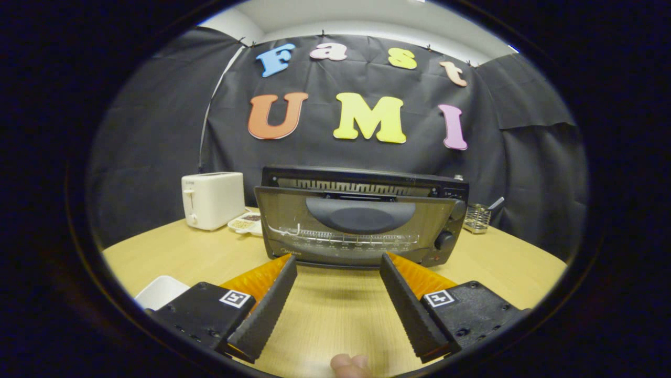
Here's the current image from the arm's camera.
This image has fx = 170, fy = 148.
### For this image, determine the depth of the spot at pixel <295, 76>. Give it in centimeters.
74.0 cm

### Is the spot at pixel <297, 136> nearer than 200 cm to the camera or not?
Yes

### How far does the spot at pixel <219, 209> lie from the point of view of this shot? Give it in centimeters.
40.0 cm

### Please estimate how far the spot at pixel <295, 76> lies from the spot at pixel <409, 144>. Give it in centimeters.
77.6 cm

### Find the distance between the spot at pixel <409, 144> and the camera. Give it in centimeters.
72.6 cm

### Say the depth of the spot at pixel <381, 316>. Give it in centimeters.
16.2 cm

